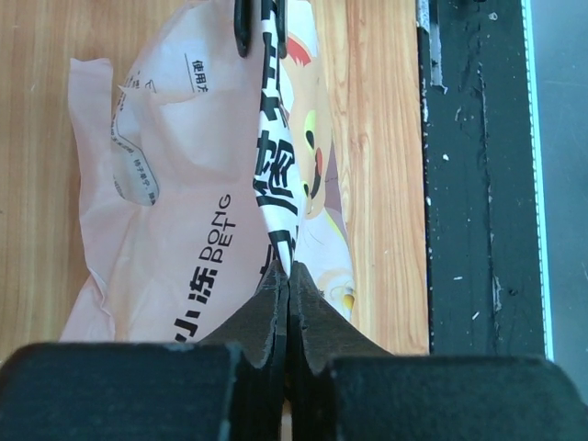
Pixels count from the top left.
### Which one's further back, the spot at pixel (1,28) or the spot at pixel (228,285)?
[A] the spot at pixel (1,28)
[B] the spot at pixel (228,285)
A

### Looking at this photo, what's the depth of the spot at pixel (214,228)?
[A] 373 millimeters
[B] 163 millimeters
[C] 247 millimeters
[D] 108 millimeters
B

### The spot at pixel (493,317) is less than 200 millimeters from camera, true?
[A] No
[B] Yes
A

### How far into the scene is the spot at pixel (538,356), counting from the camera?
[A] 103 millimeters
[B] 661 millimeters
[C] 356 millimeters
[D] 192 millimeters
C

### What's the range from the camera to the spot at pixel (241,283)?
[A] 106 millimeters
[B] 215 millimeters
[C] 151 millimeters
C

